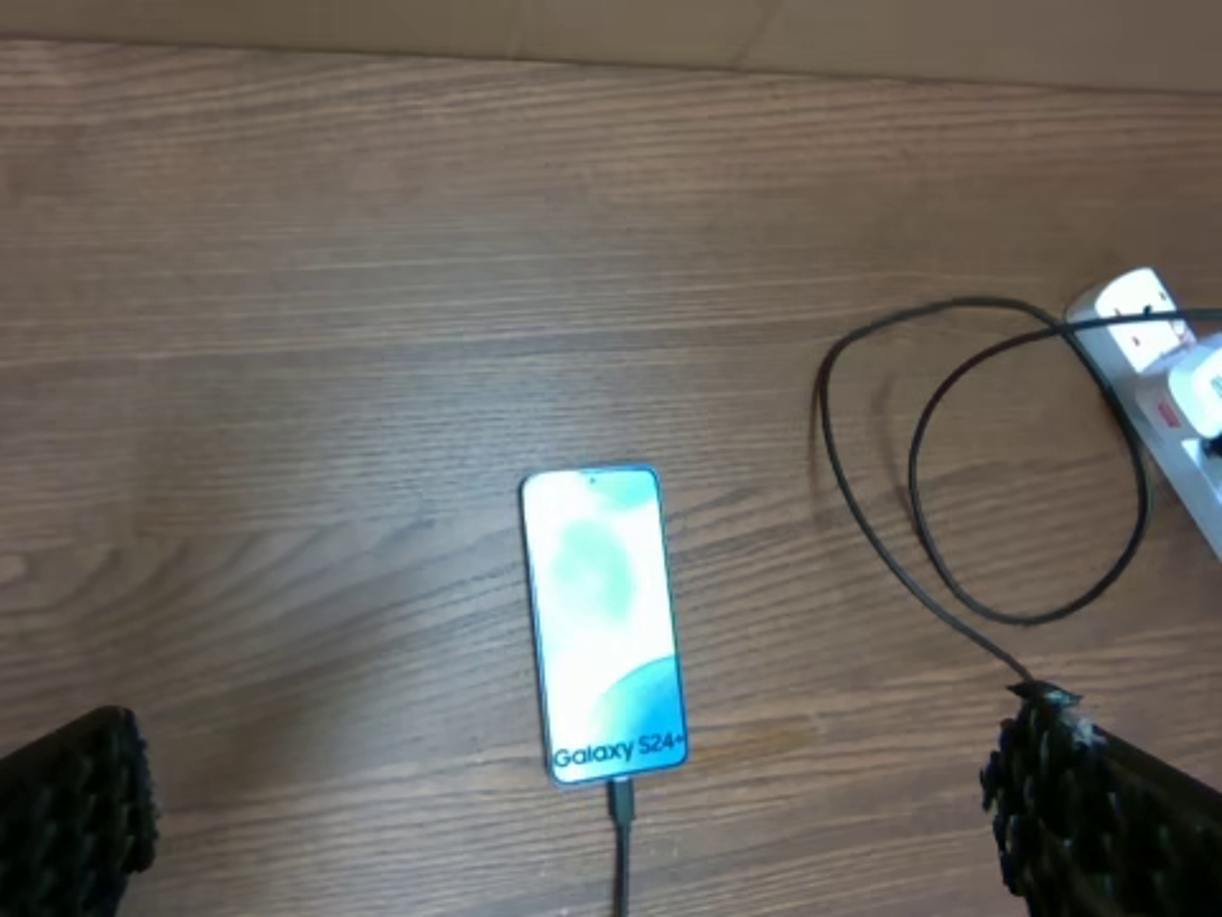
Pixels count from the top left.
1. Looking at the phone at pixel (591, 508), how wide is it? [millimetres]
74 mm
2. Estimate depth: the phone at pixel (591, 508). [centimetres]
43.6 cm
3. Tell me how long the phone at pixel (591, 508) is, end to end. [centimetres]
15.7 cm
